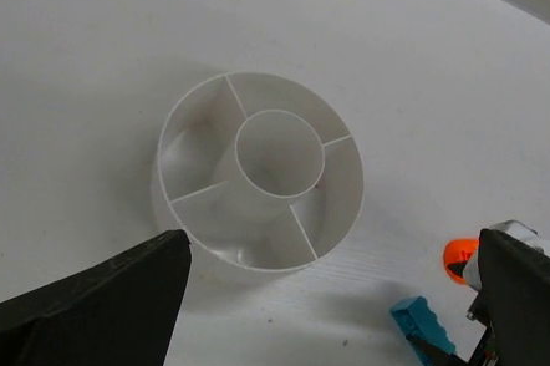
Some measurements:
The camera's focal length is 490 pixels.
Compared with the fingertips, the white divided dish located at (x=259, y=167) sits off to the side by 6.4 cm to the left.
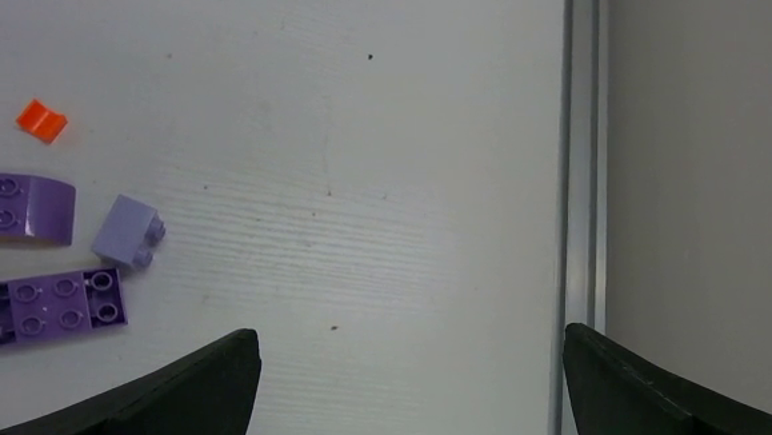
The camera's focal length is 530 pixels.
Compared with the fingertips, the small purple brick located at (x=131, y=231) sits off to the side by 14.4 cm to the left.
